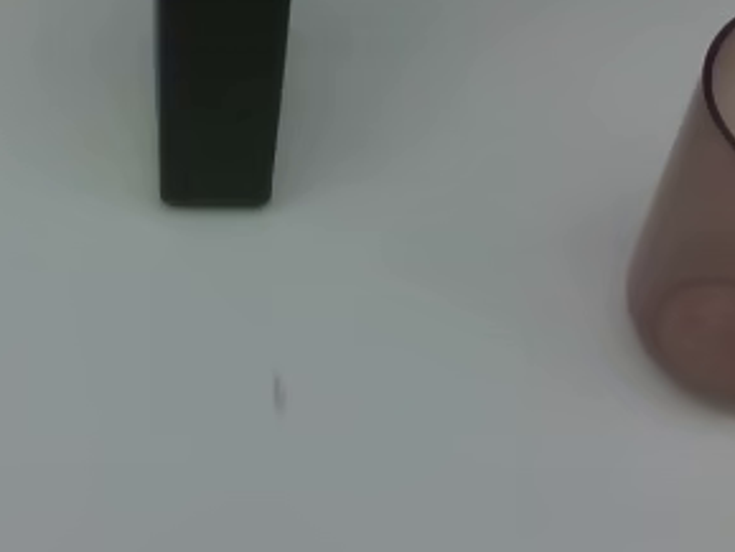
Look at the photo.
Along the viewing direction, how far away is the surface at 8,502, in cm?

39 centimetres

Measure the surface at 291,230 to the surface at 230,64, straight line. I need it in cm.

7 centimetres

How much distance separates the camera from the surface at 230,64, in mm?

390 millimetres

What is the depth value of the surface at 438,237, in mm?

450 millimetres

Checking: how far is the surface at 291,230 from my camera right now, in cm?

45 centimetres

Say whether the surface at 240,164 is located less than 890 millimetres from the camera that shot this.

yes

